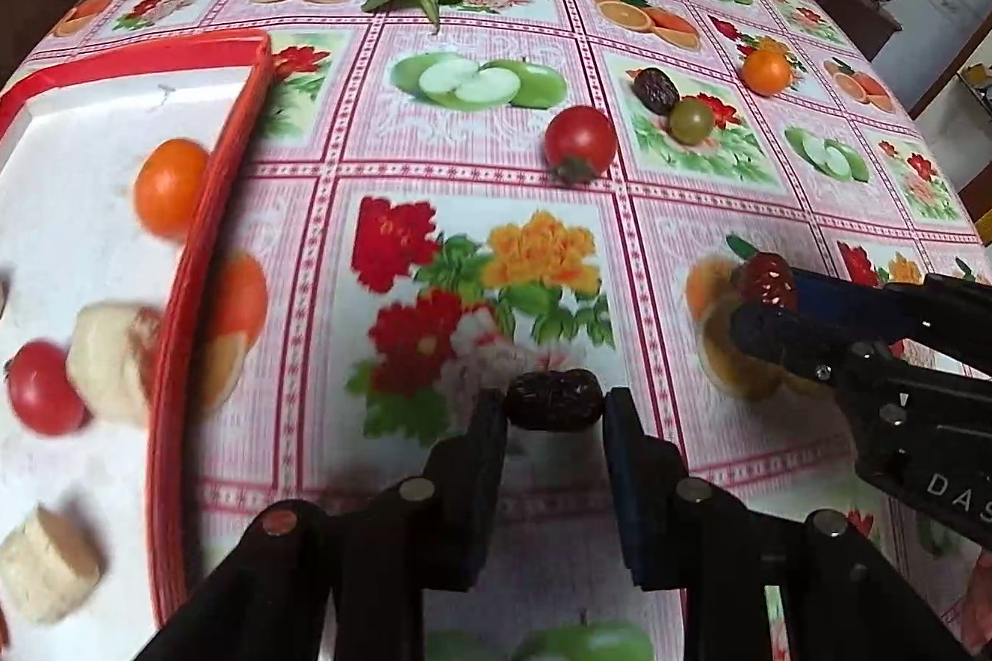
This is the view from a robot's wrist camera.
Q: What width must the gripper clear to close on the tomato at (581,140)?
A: 0.029 meters
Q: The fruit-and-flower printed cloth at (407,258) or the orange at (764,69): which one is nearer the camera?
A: The fruit-and-flower printed cloth
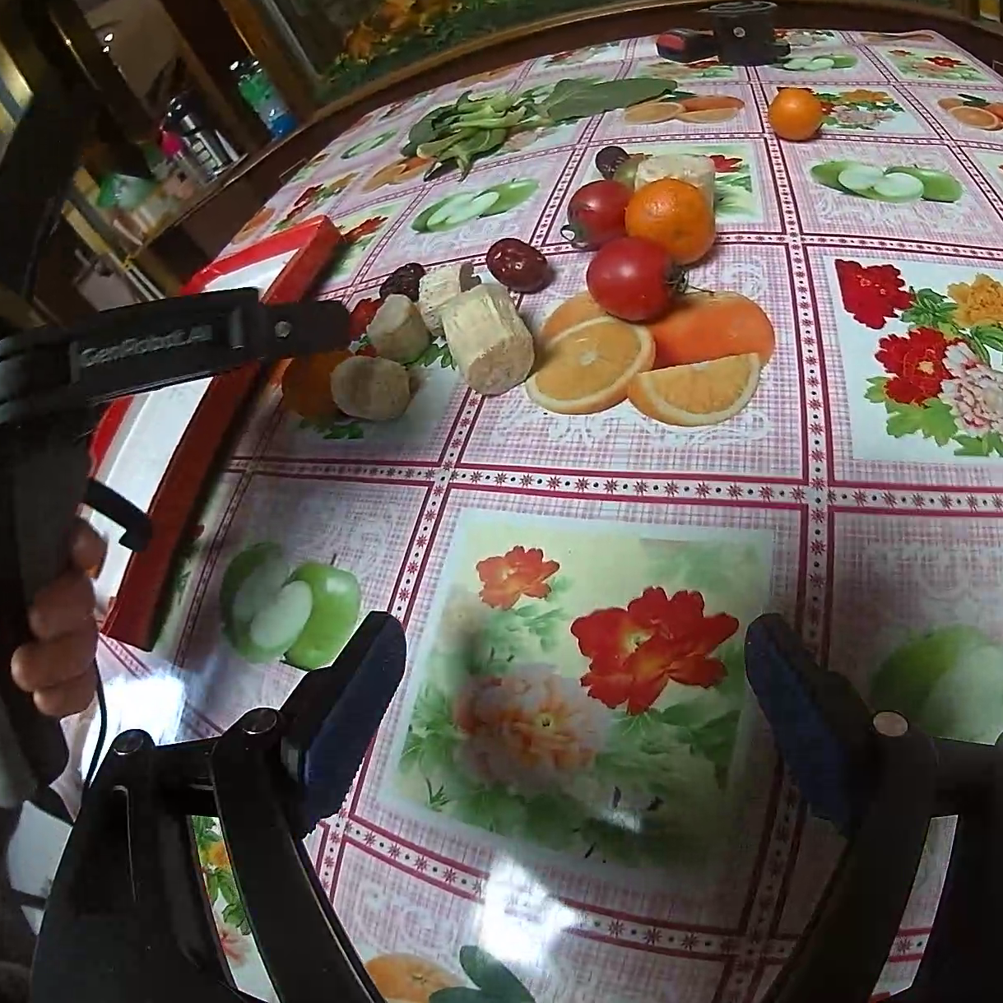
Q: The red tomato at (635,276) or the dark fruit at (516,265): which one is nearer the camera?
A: The red tomato
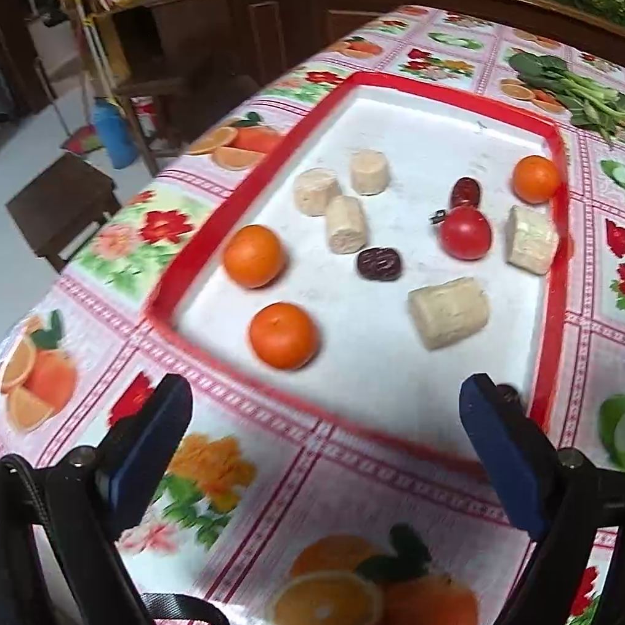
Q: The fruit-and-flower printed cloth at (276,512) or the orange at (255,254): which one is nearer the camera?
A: The fruit-and-flower printed cloth
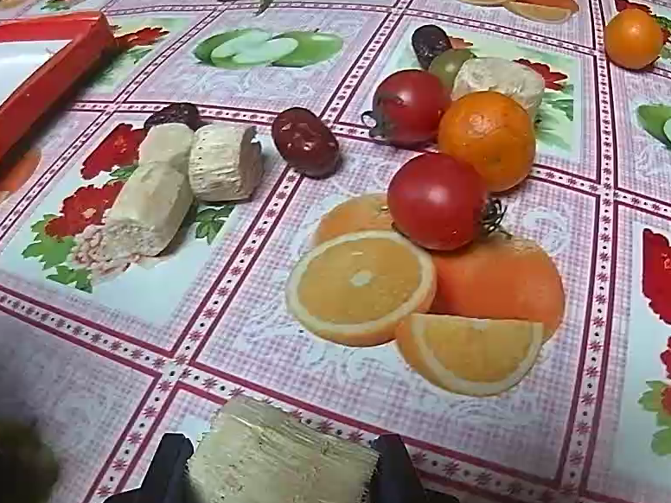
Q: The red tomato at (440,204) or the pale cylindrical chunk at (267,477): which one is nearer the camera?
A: The pale cylindrical chunk
